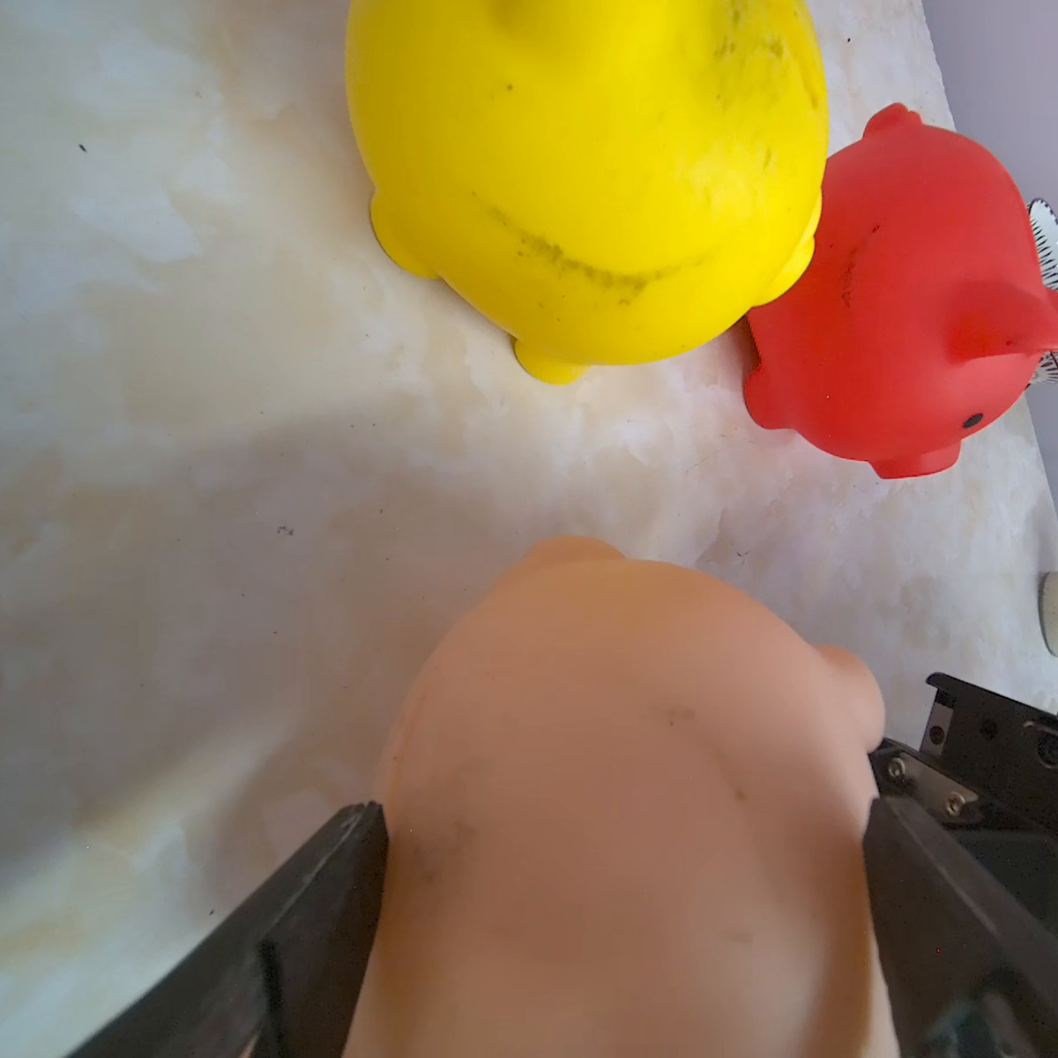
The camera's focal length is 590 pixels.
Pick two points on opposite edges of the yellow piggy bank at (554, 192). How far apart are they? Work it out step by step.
True size: about 10.0 cm
Edge pixels: (375, 192), (820, 192)
Apparent size = 820 - 375 = 445 px
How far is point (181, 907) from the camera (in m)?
0.12
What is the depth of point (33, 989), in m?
0.11
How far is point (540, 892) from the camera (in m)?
0.08
